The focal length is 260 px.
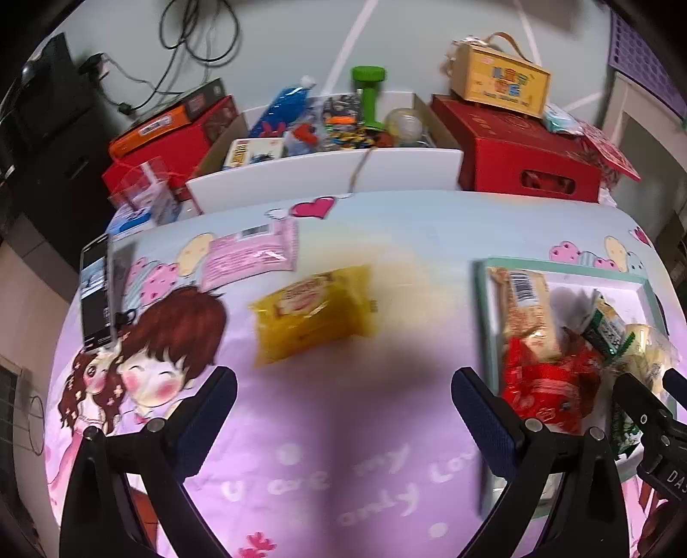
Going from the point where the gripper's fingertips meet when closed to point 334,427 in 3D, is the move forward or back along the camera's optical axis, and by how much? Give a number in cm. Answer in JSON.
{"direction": "forward", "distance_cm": 5.3}

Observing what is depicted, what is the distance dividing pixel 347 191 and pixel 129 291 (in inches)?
13.47

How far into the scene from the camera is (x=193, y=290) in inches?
10.39

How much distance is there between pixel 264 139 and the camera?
0.411 meters

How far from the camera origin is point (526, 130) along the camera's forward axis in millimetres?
342

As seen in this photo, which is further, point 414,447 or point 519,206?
point 519,206

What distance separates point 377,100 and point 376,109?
2.2 centimetres

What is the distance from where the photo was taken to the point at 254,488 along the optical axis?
15.9 centimetres

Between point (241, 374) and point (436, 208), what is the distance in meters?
0.280

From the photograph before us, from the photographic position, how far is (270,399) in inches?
7.81

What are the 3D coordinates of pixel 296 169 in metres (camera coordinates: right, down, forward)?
(-0.062, -0.171, 0.326)

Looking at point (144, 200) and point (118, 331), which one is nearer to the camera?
point (118, 331)

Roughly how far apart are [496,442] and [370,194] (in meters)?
0.308

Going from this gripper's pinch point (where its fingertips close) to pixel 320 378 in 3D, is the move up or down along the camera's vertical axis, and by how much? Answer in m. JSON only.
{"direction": "down", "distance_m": 0.032}

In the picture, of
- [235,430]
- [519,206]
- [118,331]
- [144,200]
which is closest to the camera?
[235,430]

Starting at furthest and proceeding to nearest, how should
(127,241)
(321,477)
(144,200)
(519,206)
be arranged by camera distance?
1. (144,200)
2. (127,241)
3. (519,206)
4. (321,477)

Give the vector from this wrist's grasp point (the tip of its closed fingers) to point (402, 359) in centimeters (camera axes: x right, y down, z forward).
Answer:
(4.9, 1.7, 7.6)

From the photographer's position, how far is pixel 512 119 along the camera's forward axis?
366mm

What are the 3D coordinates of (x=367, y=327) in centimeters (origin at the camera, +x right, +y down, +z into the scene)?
(1.9, 2.4, 20.1)

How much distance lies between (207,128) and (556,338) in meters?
0.595

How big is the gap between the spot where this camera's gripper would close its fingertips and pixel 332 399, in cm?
8.0

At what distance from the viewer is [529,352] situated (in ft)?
0.513

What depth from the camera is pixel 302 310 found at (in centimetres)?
18.9

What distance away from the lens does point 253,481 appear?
6.40 inches

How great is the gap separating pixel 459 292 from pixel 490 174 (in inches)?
9.87

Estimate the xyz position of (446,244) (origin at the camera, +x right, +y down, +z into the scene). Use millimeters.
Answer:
(112, -55, 265)
